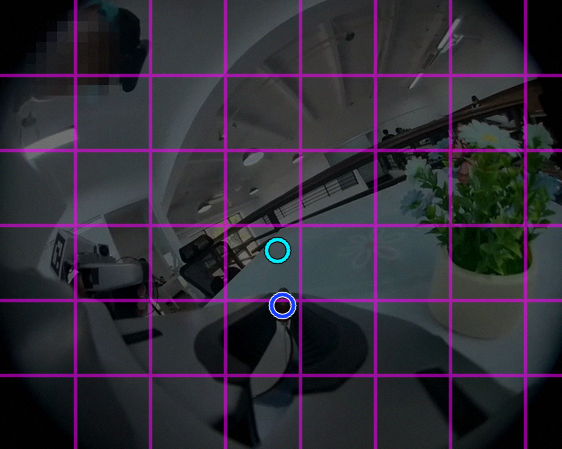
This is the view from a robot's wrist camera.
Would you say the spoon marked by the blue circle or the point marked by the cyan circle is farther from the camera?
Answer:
the point marked by the cyan circle
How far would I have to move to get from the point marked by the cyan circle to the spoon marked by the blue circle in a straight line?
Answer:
about 0.52 m
